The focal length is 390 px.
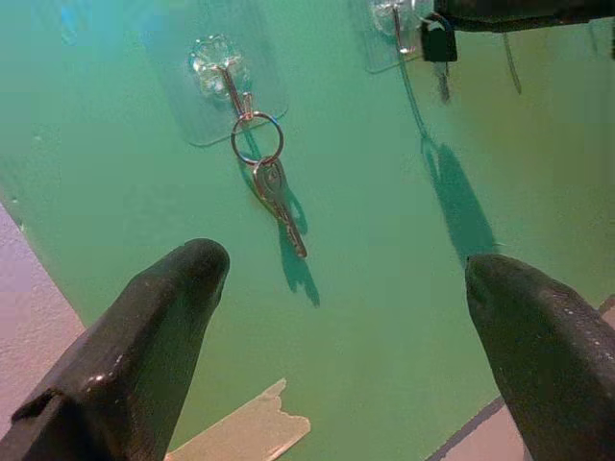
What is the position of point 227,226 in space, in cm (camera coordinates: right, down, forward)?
(-3.9, -0.2, 18.0)

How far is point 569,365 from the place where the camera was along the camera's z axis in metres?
0.062

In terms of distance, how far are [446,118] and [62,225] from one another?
20.6 cm

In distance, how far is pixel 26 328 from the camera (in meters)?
0.153

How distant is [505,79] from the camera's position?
252 millimetres

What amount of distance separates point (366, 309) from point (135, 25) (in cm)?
18.0

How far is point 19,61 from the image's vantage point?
0.442 feet

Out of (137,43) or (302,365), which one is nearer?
(137,43)

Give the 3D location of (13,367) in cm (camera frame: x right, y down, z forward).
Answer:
(-11.7, 5.4, 15.3)

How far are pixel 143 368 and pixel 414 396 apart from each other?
0.804 feet

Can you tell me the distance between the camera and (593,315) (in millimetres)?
65

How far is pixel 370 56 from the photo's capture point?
0.664 ft

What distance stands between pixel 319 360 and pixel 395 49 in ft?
0.575

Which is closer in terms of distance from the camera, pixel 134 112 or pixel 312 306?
pixel 134 112

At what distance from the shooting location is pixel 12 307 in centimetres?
14.9

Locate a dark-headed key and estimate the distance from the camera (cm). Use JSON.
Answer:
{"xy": [439, 48], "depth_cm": 17.9}

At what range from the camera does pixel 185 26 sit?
15.8cm

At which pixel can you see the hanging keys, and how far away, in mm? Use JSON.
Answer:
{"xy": [273, 187], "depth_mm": 188}
